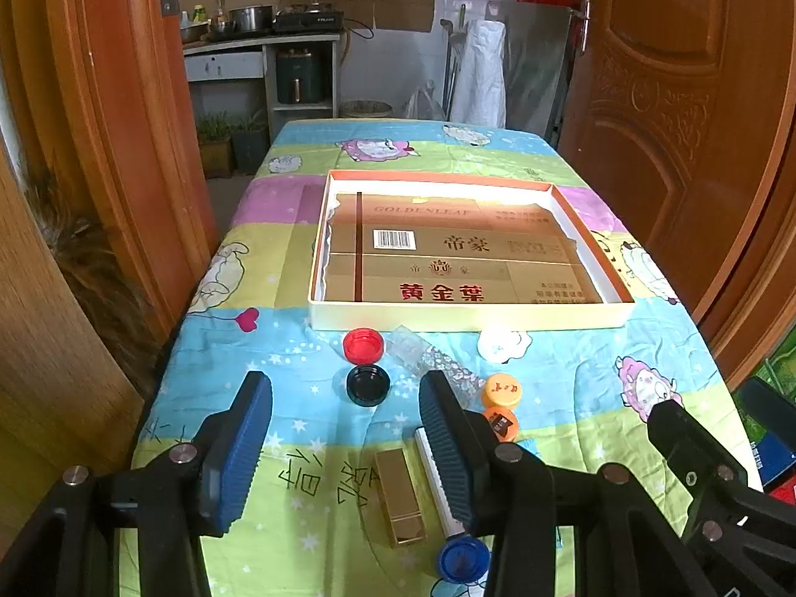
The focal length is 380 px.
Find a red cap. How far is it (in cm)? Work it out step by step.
Pixel: (362, 346)
Edges: (342, 346), (384, 346)
Apparent size = 384 - 342 = 42 px
Actual size ≈ 3.2 cm
Distance = focal length × actual size / apparent size = 380 × 3.2 / 42 = 29.0 cm
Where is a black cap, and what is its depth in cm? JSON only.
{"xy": [367, 386], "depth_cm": 25.3}
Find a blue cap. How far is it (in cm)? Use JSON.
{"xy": [464, 558], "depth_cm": 16.4}
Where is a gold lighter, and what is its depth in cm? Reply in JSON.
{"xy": [399, 495], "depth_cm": 19.3}
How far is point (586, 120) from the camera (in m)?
0.91
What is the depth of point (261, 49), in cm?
146.3
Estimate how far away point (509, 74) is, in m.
1.53
